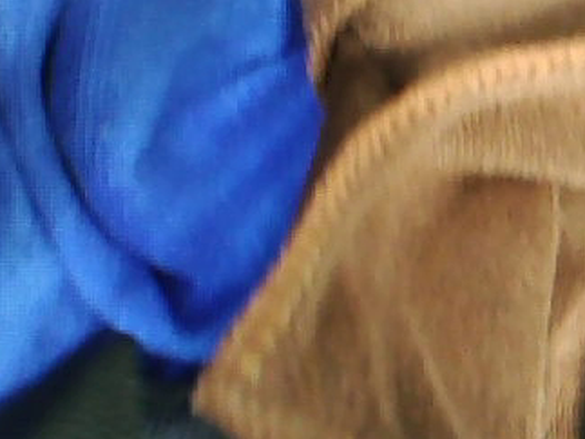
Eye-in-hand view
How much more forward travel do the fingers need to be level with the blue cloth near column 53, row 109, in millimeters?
About 34mm.
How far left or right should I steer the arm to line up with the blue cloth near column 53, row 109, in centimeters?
Left 4.7cm.
